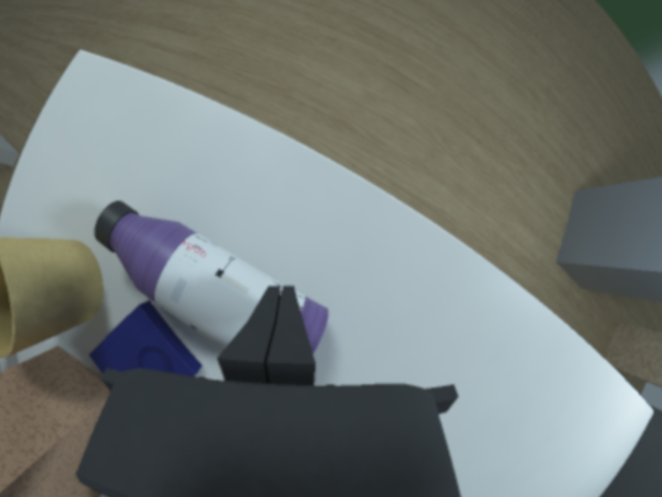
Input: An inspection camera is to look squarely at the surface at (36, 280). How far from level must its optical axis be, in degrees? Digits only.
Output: 0
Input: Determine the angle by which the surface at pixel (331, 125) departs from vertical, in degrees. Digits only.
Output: 90
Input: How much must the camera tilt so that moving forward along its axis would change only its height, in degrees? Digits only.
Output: 7
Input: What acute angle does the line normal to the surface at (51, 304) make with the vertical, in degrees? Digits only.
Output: 89
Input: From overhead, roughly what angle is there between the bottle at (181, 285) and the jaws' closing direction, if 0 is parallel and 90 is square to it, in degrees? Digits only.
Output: 29
